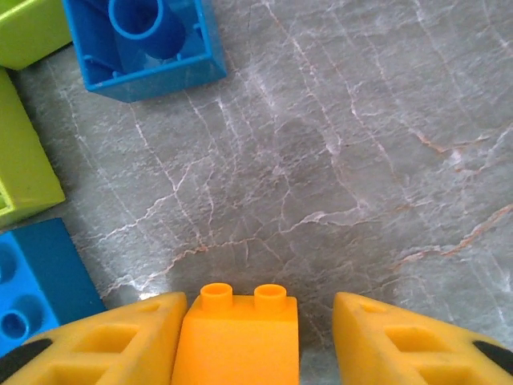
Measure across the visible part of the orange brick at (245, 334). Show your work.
Physical size ≈ 3.0 cm
Opposite edges: (180, 334), (298, 334)
Size in pixels = 298 - 180 = 118 px
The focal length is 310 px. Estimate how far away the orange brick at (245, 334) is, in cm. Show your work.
Depth = focal length * physical size / size in pixels = 310 * 3.0 / 118 = 7.9 cm
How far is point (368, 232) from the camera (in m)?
0.094
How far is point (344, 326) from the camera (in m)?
0.084
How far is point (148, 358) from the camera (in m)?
0.064
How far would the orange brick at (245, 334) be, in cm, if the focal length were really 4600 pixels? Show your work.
Depth = focal length * physical size / size in pixels = 4600 * 3.0 / 118 = 116.9 cm
